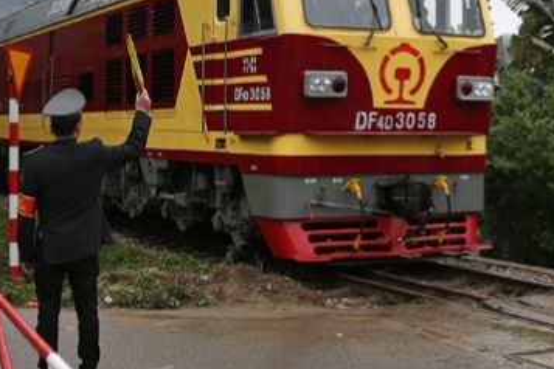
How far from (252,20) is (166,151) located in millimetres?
2300

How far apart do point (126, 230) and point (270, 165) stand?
5830mm

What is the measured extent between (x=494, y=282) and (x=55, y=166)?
19.2 feet

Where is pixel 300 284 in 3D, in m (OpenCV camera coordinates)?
(0.22, 0.98, 10.18)

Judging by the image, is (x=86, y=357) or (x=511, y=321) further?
(x=511, y=321)

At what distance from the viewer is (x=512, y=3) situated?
16.7m

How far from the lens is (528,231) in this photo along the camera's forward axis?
47.6 feet

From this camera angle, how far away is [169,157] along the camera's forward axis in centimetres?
1164

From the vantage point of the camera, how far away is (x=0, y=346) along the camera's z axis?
13.8ft

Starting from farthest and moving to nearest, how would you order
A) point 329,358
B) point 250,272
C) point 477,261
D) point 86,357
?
point 477,261 > point 250,272 > point 329,358 > point 86,357

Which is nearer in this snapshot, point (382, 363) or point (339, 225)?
point (382, 363)

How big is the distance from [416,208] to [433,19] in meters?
1.95

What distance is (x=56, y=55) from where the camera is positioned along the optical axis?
1501 centimetres

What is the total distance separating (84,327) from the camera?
5995 mm

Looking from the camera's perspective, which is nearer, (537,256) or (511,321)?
(511,321)

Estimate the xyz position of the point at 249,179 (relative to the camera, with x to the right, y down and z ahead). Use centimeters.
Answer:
(-28, -5, 1017)

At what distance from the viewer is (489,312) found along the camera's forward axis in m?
9.05

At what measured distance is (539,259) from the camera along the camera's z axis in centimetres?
1523

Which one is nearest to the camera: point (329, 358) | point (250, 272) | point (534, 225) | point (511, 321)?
point (329, 358)

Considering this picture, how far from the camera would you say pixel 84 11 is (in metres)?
13.9

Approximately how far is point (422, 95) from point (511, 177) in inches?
142

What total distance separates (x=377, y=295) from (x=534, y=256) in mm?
5722

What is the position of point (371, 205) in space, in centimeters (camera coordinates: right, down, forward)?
(92, 20, 1021)
